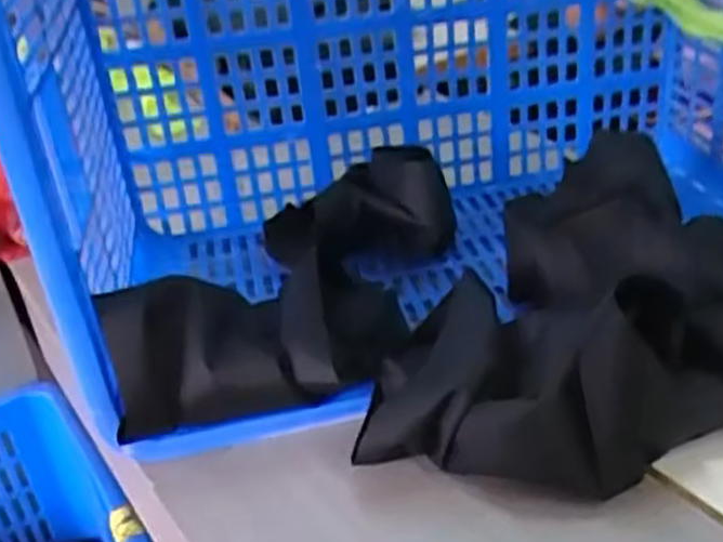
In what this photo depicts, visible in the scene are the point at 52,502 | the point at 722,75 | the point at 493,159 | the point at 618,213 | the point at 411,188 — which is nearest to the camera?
the point at 618,213

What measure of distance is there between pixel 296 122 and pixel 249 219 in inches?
4.15

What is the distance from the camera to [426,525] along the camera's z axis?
21.47 inches

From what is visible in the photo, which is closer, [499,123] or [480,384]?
[480,384]

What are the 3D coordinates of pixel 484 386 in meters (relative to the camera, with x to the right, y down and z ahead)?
(0.080, 0.075, 0.550)

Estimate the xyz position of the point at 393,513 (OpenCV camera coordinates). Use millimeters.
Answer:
(21, 159, 559)

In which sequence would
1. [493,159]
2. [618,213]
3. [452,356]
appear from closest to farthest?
[452,356], [618,213], [493,159]

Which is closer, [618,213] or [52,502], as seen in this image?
[618,213]

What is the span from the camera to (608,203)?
66.2 centimetres

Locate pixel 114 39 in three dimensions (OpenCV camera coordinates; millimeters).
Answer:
(-218, -205, 770)

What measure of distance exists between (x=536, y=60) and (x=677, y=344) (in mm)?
406

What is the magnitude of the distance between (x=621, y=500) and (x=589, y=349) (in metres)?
0.10

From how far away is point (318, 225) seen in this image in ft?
2.45

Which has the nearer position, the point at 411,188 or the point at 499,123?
the point at 411,188

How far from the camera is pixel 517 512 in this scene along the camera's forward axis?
0.54 m

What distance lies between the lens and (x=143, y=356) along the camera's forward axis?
573 millimetres

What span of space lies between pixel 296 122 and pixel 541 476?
0.44 m

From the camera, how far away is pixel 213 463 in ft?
2.01

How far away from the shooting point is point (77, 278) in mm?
564

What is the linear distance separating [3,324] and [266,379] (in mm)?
442

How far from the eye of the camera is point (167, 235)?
33.13 inches

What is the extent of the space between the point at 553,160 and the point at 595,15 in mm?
154

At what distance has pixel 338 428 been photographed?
628 millimetres
